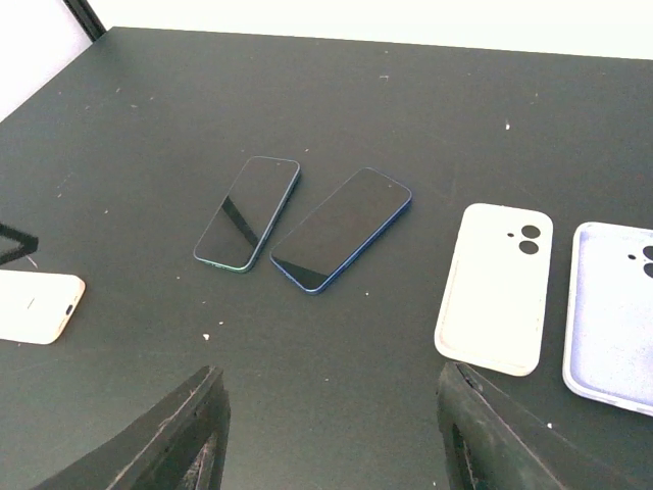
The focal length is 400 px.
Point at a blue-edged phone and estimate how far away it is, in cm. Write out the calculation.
Pixel: (345, 224)
Endpoints: (288, 278), (391, 179)
Size in the image = √((391 - 288)² + (278 - 179)²) = 143 px
Actual size ≈ 14.9 cm
Distance from the camera = focal length × actual size / size in the image = 400 × 14.9 / 143 = 41.7 cm
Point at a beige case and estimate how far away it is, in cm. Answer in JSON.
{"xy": [491, 319], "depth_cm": 32.1}
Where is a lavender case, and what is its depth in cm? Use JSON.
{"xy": [608, 342], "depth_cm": 29.2}
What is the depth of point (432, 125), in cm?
46.0
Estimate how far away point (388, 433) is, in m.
0.29
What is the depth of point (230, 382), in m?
0.34
